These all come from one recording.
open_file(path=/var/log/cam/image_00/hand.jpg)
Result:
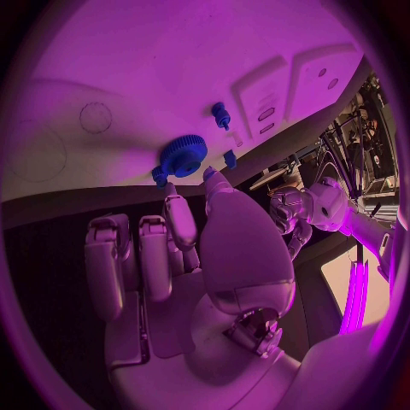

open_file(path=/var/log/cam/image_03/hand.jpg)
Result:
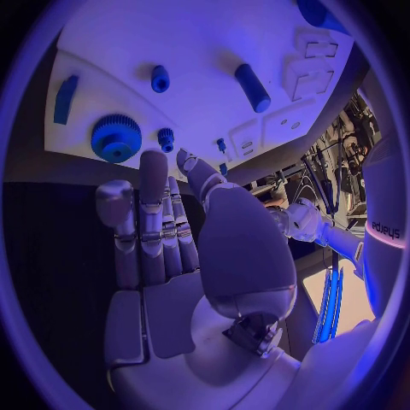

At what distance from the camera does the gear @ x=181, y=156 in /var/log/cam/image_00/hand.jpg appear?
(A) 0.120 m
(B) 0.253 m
A

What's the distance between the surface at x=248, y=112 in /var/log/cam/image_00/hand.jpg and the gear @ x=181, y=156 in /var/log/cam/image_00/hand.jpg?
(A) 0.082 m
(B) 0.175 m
A

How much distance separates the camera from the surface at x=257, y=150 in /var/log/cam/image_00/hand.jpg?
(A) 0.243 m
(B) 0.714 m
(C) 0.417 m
A

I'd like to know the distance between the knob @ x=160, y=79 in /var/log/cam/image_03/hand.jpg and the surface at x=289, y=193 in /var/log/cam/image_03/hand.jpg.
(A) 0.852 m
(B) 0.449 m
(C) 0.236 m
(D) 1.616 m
D

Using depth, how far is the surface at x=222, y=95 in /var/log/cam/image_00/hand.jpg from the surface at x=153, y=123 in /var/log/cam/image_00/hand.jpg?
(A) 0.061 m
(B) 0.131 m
A

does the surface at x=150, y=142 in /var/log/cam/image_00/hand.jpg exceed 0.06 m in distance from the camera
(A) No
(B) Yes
B

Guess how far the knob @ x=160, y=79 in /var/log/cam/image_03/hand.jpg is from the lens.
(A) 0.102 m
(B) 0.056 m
B

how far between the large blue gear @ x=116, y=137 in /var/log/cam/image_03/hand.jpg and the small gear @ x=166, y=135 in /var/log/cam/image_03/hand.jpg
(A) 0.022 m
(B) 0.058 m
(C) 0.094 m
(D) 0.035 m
B

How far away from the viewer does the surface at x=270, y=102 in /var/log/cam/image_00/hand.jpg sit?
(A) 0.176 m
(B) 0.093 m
B

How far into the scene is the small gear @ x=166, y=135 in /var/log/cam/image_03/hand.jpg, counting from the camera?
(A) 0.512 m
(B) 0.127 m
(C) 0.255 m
B

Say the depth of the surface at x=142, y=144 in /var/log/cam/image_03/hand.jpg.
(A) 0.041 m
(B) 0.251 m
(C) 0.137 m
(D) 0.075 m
C

